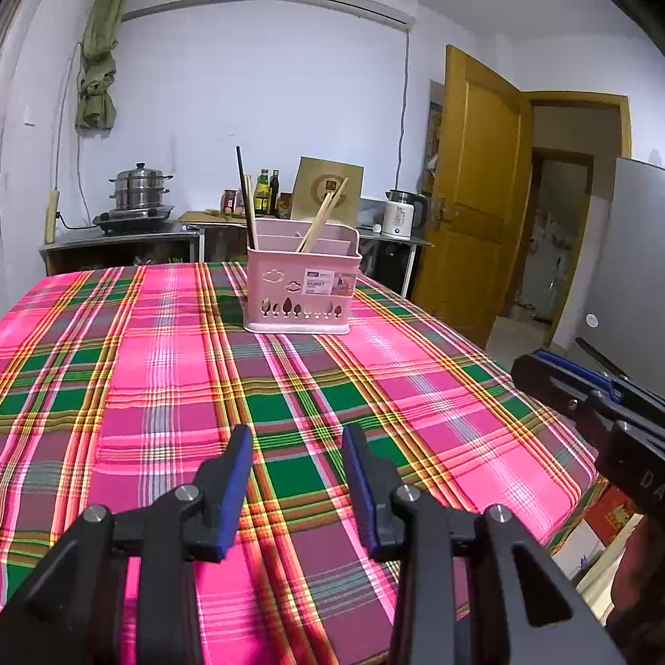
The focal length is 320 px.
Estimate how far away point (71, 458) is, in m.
0.191
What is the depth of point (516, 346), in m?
2.267
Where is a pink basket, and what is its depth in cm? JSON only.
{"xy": [298, 292], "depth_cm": 39.5}
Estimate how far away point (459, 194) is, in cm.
138.3
